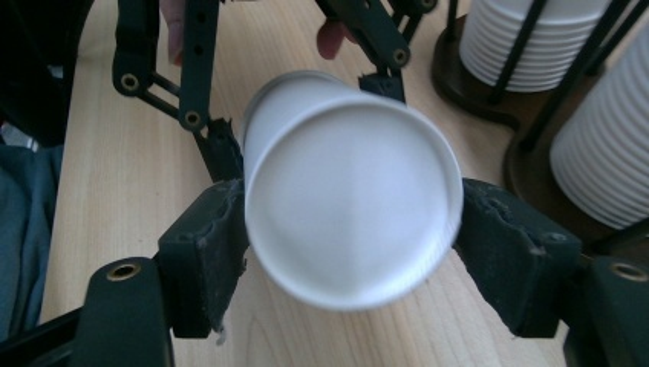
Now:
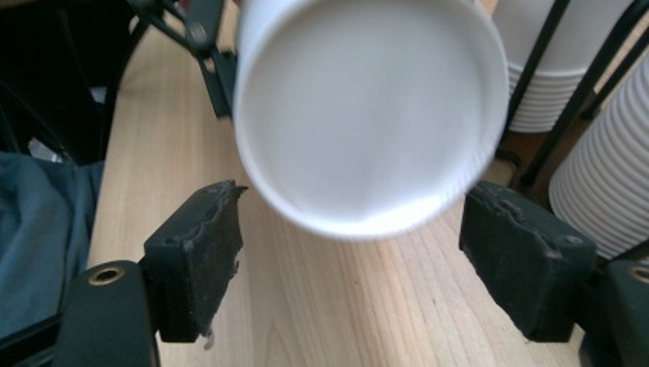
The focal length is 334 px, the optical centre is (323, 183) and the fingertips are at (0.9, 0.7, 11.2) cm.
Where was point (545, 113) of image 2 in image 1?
[548, 69]
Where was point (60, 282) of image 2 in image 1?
[16, 278]
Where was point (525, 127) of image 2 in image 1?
[525, 87]
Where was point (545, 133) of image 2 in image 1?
[548, 92]
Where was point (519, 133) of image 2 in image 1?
[518, 93]
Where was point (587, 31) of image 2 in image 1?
out of view
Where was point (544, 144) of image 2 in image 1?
[545, 107]
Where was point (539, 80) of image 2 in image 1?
[542, 30]
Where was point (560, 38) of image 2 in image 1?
out of view
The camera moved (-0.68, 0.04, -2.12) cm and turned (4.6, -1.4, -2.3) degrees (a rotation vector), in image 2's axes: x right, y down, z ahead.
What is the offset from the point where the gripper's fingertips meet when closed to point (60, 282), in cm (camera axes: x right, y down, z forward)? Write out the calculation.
Same point in image 1: (16, 278)
Lens distortion: small
Without the rotation = (16, 278) rotated by (-4.6, 1.4, 2.3) degrees = (19, 293)
Parallax in x = 19 − 60 = -41 px
Pixels from centre = 19 − 323 = -304 px
Depth = (focal length × move right − pixels from centre × move ahead) ÷ parallax = (334 × (-0.68) − (-304) × (-2.12)) ÷ (-41) = (-227.12 − 644.48) ÷ (-41) = -871.6 ÷ (-41) = 21.3 cm
Right of the camera ≈ -17.0 cm
Down from the camera ≈ 6.4 cm
Offset = (right, down, depth) − fingertips = (-17.0, 6.4, 21.3) − (0.9, 0.7, 11.2) = (-17.9, 5.7, 10.1) cm
Would closing now pinch that exact spot? no
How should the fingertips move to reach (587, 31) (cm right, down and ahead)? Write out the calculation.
Same point in image 1: out of view, so can't triangulate
Estimated depth ≈ 17.2 cm
Right of the camera = (x − centre x) × depth ÷ focal length = (587 − 323) × 17.2 ÷ 334 = 13.6 cm
Down from the camera = (y − centre y) × depth ÷ focal length = (31 − 183) × 17.2 ÷ 334 = -7.8 cm
Offset = (right, down, depth) − fingertips = (13.6, -7.8, 17.2) − (0.9, 0.7, 11.2) = (12.7, -8.5, 6.0) cm
Would closing now pinch that exact spot? no
